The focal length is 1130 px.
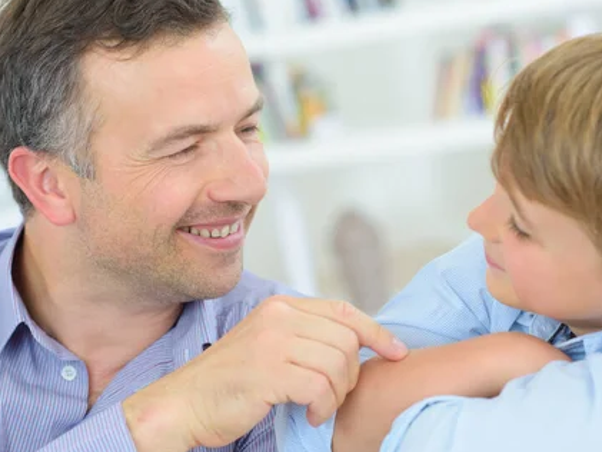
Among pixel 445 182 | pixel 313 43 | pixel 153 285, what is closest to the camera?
pixel 153 285

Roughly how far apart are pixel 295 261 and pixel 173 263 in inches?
102

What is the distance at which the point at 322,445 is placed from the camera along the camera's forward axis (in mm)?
1189

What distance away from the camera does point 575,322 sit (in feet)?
3.86

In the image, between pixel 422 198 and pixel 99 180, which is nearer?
pixel 99 180

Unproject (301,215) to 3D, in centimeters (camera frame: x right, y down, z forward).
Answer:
(0, -4, 467)

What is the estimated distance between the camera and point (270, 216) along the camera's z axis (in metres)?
4.83

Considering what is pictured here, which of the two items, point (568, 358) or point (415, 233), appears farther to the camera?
point (415, 233)

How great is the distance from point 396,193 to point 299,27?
1.04 m

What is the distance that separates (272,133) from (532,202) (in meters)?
3.00

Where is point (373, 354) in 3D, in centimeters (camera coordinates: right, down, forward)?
(8, 14, 127)

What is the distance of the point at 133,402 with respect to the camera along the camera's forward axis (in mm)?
1289

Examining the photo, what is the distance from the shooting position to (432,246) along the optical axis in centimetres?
462

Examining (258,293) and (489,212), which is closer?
(489,212)

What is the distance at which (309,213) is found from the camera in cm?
479

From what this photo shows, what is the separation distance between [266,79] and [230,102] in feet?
7.87

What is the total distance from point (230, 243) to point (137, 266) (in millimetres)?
140

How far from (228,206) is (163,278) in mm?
141

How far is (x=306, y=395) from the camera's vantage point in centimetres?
115

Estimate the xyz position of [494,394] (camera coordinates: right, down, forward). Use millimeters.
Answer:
(191, 166, 1114)

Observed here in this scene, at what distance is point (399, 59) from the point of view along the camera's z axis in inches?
181

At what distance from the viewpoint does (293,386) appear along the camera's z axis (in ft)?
3.80

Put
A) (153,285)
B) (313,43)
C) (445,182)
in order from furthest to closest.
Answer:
(445,182) → (313,43) → (153,285)
